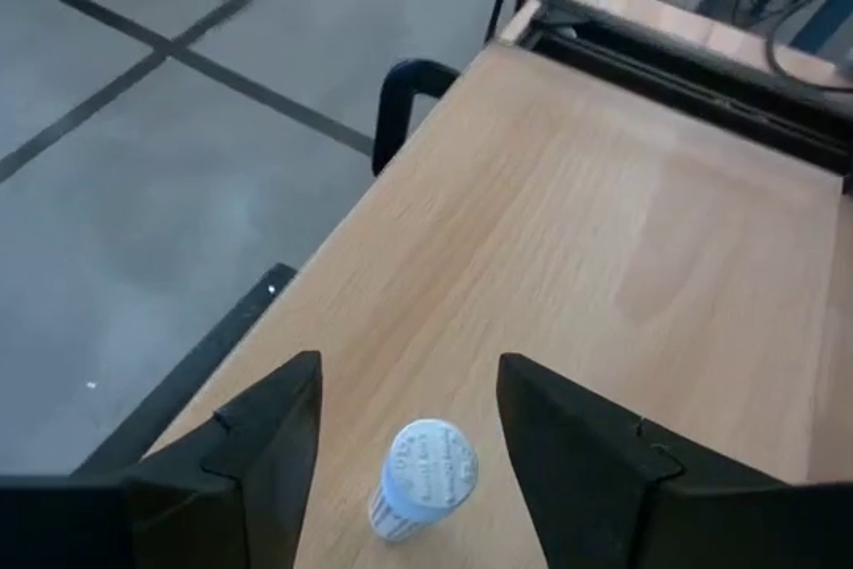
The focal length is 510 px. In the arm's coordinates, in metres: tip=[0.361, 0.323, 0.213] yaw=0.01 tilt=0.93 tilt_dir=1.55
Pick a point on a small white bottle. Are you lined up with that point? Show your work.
Small white bottle: pixel (420, 473)
Going straight down, the gripper lands at: (394, 467)
Offset right in the image: about 0.000 m
Offset up in the image: about -0.019 m
Image right, in the arm's axes = (cos(yaw), sin(yaw)) = (cos(0.01), sin(0.01)) = (1.000, 0.010)
Image up, in the arm's axes = (-sin(yaw), cos(yaw)) = (-0.010, 1.000)
Move = offset right * image right + offset up * image up = 0.000 * (1.000, 0.010) + (-0.019) * (-0.010, 1.000) = (0.000, -0.019) m
Target = tip + move = (0.361, 0.323) + (0.000, -0.019) = (0.361, 0.304) m
Length of the move = sqrt(0.000^2 + (-0.019)^2) = 0.019 m
Lined up (within 0.02 m)? 0.019 < 0.02, so yes
